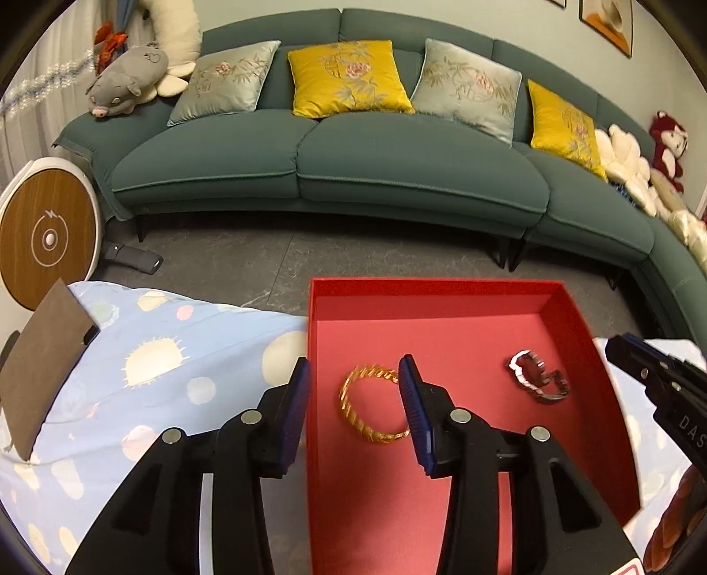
Out of the point at (142, 285) and the point at (488, 369), the one further from the camera is the point at (142, 285).
From the viewpoint of this photo, the point at (489, 307) is 232 mm away.
The distance from the camera to the point at (195, 234) comes out to 923 mm.
The point at (182, 386) lies at roughly 175 mm from the camera.
The point at (319, 218) appears at a camera distance of 1007 mm.
As the crow flies, the point at (319, 218) to the point at (195, 234) is 500 mm.
Relative to the camera, the point at (214, 159) sits at a depth of 595 mm.
